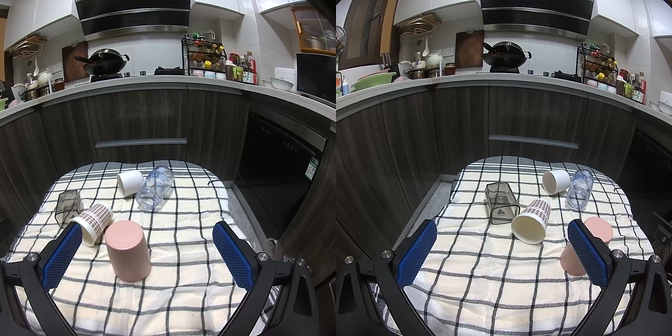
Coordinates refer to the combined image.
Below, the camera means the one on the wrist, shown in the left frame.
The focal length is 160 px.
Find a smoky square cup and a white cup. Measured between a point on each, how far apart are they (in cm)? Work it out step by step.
Smoky square cup: pixel (67, 205), depth ≈ 35.1 cm
White cup: pixel (130, 180), depth ≈ 42.6 cm
Difference in the image plane ≈ 16.1 cm
Depth difference = 42.6 - 35.1 = 7.5 cm
Straight-line distance = √(difference in the image plane² + depth difference²) = √(16.1² + 7.5²) = 17.8 cm
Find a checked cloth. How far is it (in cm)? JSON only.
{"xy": [184, 245], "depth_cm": 30.6}
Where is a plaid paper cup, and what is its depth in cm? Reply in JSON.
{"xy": [93, 222], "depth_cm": 30.6}
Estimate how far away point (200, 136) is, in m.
0.94
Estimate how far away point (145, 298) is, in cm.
21.6
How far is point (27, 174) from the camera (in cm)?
76.9
